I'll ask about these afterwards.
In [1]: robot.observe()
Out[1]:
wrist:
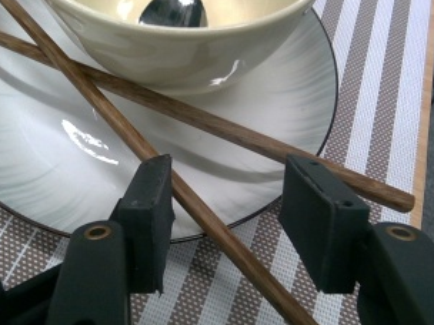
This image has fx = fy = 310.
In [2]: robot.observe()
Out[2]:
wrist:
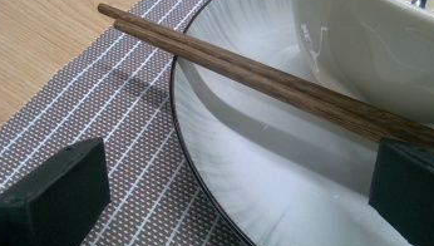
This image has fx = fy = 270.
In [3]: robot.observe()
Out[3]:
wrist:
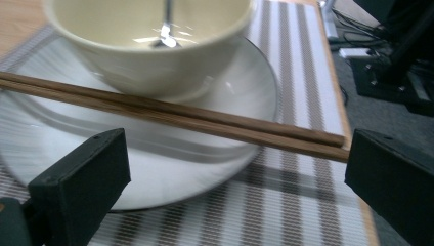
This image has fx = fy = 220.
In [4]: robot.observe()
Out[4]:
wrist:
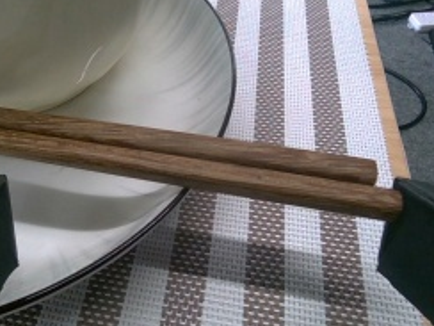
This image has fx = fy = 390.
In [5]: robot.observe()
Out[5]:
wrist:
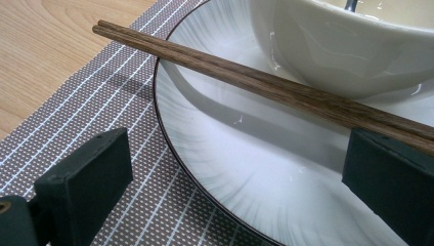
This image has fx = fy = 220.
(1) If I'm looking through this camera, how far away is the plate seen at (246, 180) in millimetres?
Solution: Estimated at 102mm.
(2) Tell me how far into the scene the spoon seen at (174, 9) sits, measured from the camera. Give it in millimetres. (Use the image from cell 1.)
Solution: Approximately 142mm.
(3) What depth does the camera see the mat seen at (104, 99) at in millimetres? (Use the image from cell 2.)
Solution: About 142mm.
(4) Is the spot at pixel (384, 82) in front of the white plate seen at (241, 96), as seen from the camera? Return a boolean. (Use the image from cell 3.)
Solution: false
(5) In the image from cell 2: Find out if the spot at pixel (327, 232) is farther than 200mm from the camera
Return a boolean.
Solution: false
